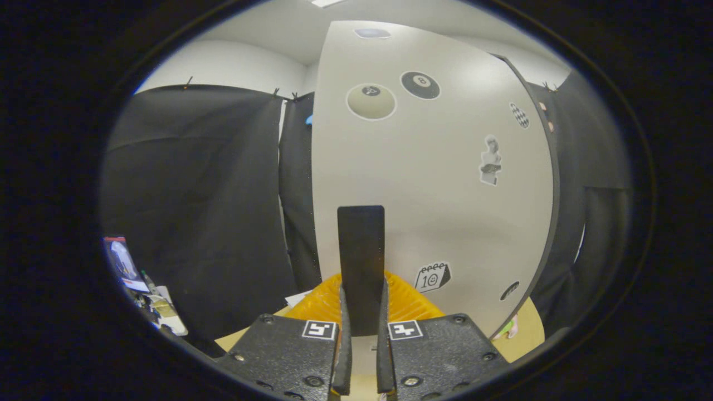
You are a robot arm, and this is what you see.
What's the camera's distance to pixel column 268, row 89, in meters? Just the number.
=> 1.157
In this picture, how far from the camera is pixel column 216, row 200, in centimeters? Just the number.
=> 74.3
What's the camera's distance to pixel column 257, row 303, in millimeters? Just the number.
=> 846
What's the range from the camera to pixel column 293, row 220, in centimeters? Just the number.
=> 106.9
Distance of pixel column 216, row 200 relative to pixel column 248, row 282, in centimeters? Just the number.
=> 60.7
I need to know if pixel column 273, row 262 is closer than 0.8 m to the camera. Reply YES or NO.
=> NO
